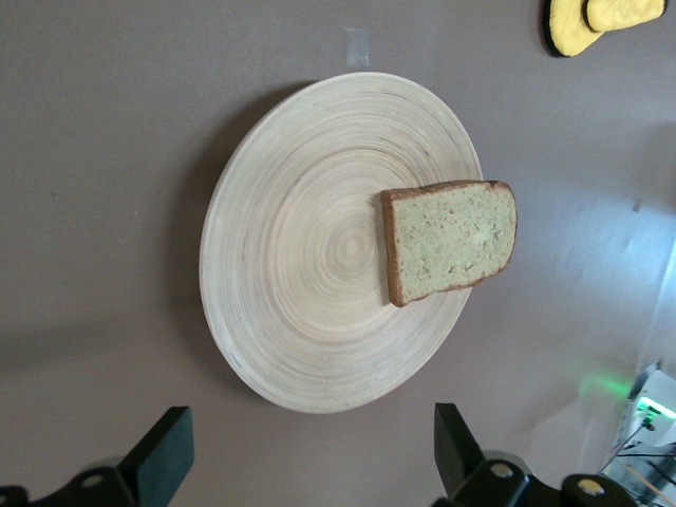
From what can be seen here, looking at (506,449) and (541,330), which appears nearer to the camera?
(541,330)

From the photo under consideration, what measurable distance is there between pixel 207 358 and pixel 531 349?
53.4 cm

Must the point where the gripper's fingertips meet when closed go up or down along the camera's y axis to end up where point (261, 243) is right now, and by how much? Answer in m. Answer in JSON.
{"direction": "up", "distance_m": 0.074}

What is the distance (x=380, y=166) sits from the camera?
373 millimetres

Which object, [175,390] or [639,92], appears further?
[639,92]

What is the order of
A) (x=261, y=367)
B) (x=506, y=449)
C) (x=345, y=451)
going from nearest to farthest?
(x=261, y=367) < (x=345, y=451) < (x=506, y=449)

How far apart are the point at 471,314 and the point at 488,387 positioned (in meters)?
0.151

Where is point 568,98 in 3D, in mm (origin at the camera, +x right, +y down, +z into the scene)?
(300, -210, 535)

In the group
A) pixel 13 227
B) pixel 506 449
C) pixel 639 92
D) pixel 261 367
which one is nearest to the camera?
pixel 13 227

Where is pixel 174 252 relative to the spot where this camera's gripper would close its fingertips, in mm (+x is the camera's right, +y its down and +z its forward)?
(-114, -66, 141)

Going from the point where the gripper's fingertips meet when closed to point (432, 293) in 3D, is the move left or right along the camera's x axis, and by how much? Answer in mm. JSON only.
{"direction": "right", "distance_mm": 104}

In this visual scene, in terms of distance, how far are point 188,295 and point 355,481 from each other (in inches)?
12.99

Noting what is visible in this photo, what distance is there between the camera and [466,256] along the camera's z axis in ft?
1.375

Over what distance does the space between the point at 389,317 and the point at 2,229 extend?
0.323 m

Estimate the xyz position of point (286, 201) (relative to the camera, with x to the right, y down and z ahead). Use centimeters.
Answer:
(-4.3, -4.5, 32.5)

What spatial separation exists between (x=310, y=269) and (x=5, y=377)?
8.84 inches

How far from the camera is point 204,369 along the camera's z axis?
0.345 m

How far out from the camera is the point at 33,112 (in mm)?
237

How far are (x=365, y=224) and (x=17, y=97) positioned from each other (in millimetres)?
266

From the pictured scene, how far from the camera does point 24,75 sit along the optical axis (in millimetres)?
231

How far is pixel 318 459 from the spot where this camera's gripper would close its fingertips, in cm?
33.0

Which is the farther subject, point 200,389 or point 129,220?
point 200,389

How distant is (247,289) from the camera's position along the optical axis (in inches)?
12.47

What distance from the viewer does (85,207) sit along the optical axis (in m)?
0.264

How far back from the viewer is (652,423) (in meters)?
1.056

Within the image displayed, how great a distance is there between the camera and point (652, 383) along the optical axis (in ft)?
3.500

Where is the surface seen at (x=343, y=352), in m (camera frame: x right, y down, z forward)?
(0.002, 0.091, 0.398)
